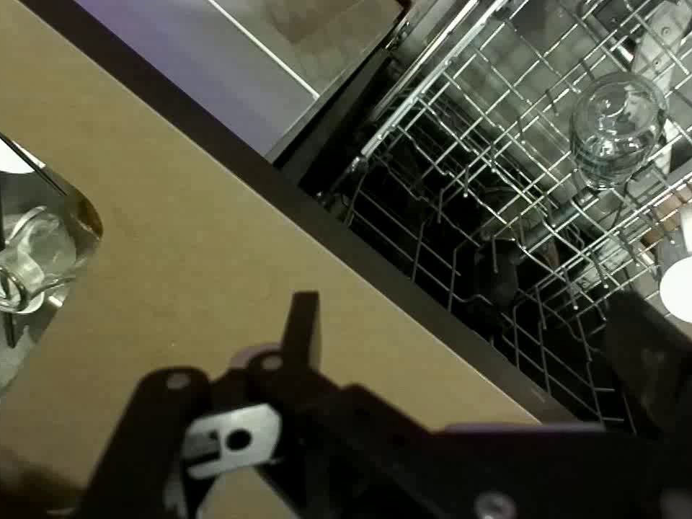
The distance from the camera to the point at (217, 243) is 380 mm.
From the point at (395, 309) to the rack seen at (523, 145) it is 339 mm.
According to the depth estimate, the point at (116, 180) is 370 mm from the camera.
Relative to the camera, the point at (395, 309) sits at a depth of 376 mm.
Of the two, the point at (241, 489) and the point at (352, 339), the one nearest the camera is the point at (352, 339).
